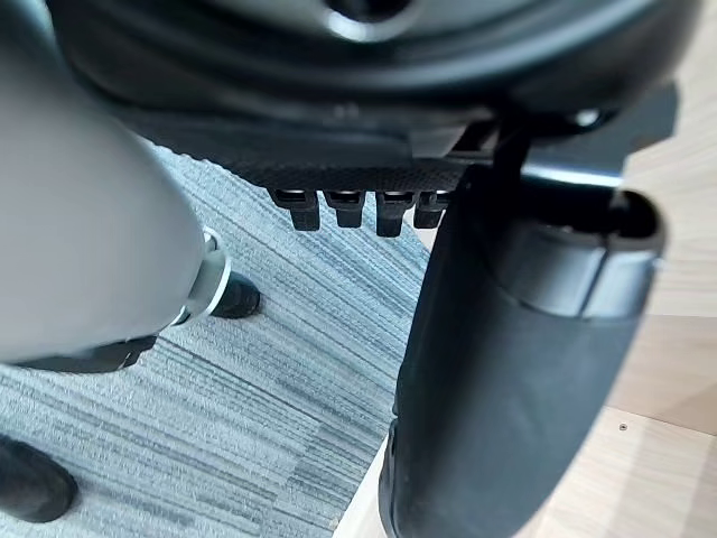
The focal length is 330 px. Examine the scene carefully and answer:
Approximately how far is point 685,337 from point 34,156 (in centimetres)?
49.8

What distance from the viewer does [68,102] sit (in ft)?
0.279

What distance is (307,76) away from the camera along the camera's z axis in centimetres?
4.3

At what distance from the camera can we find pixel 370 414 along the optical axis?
56.5 cm

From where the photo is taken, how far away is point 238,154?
0.197ft

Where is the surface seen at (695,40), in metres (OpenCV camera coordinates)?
(0.188, -0.142, 0.188)

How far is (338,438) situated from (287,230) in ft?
1.121

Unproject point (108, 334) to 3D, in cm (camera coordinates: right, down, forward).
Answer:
(-10.9, 2.0, 13.8)

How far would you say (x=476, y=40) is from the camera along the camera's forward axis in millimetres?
39

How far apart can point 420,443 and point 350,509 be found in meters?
0.595

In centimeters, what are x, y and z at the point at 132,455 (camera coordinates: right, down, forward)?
(-30.4, 21.6, 42.3)

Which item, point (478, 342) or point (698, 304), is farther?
point (698, 304)

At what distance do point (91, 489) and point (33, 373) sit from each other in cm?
15.7

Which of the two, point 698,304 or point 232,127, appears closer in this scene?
point 232,127

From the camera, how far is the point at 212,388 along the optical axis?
0.463m

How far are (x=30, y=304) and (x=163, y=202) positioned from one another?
60mm

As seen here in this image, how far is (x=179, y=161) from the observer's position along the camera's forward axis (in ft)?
1.478

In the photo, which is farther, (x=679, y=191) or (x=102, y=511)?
(x=102, y=511)

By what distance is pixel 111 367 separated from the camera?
171 mm

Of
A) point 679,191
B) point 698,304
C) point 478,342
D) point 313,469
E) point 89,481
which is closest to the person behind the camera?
point 478,342

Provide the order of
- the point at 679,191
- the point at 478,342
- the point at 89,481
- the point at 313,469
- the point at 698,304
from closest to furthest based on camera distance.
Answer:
the point at 478,342 → the point at 679,191 → the point at 698,304 → the point at 89,481 → the point at 313,469

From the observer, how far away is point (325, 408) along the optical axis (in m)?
0.531

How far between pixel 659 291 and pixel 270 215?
1.571 ft
